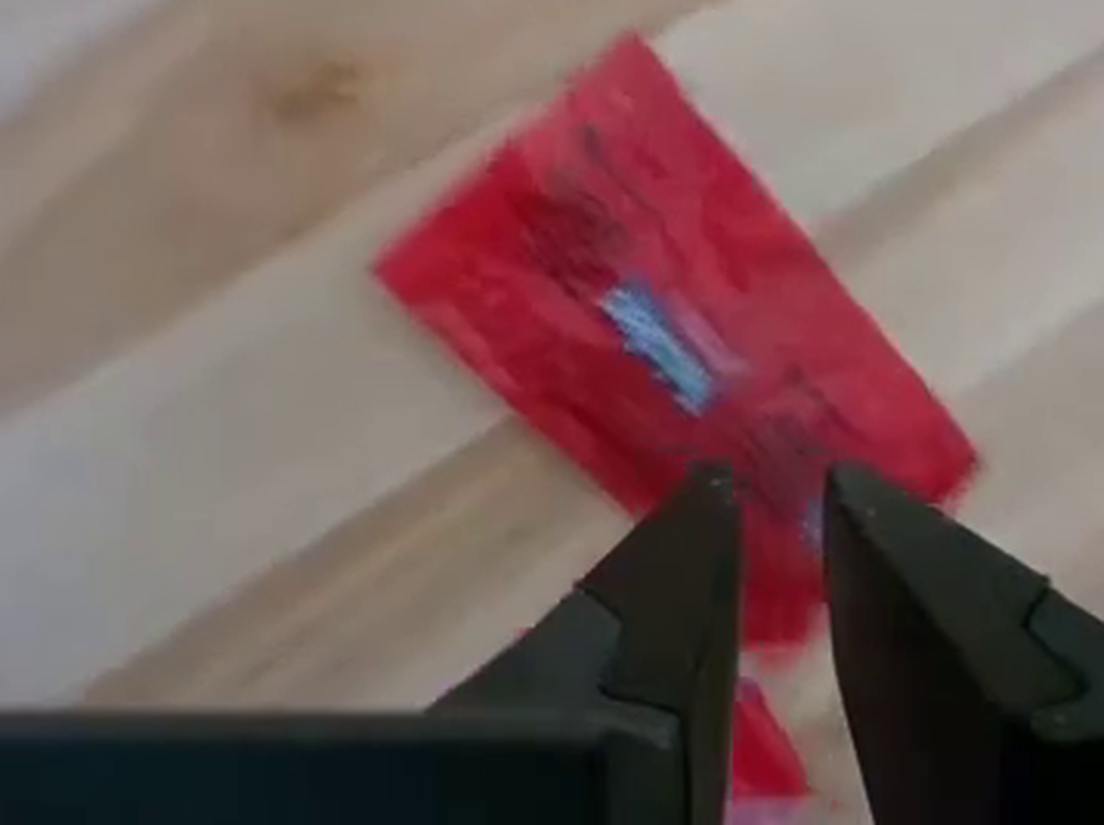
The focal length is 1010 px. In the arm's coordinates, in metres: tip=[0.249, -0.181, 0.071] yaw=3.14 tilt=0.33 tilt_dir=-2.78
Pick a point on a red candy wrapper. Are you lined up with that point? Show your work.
Red candy wrapper: at (669, 350)
Where the gripper would land: (616, 339)
Error right in the image ≈ 0.009 m
Error up in the image ≈ -0.003 m
Image right, in the arm's axes = (cos(yaw), sin(yaw)) = (cos(3.14), sin(3.14)) = (-1.000, 0.002)
Image up, in the arm's axes = (-sin(yaw), cos(yaw)) = (-0.002, -1.000)
Move = error right × image right + error up × image up = 0.009 × (-1.000, 0.002) + (-0.003) × (-0.002, -1.000) = (-0.009, 0.003) m
Target = tip + move = (0.249, -0.181) + (-0.009, 0.003) = (0.240, -0.178) m
Distance to move = √((-0.009)² + 0.003²) = 0.009 m
Lined up (within 0.02 m)? 0.009 < 0.02, so yes
